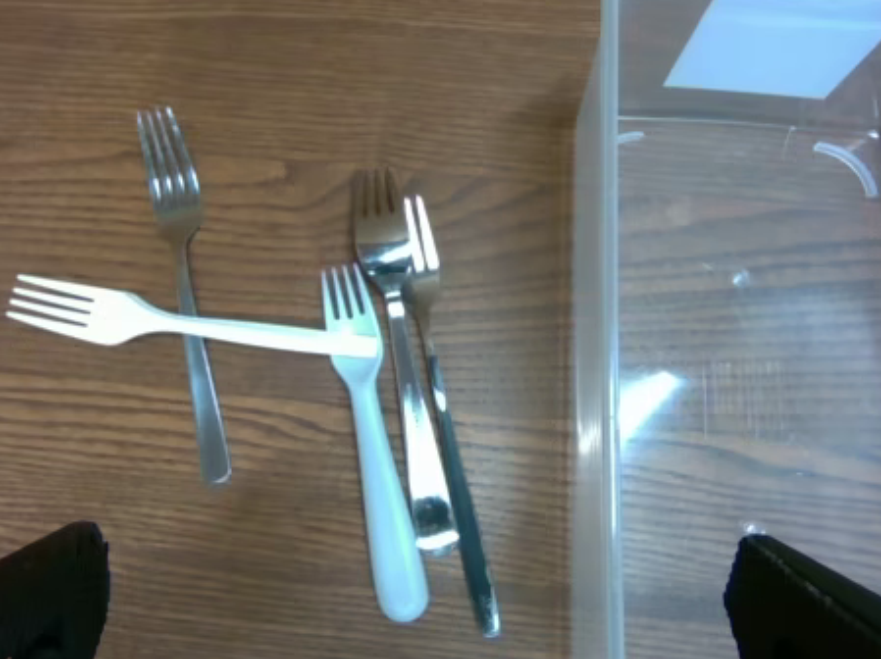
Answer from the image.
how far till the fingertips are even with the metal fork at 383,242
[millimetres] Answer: 225mm
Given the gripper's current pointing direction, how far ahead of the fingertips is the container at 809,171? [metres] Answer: 0.261m
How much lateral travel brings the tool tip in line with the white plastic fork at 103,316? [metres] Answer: left by 0.153m
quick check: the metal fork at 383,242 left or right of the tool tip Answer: left
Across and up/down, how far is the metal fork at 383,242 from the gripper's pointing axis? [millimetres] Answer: left by 18mm, down by 25mm
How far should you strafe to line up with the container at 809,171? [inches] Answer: right by 7.9in
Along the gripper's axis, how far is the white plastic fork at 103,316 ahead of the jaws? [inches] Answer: 8.1in
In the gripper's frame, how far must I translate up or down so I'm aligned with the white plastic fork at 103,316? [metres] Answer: down by 0.056m
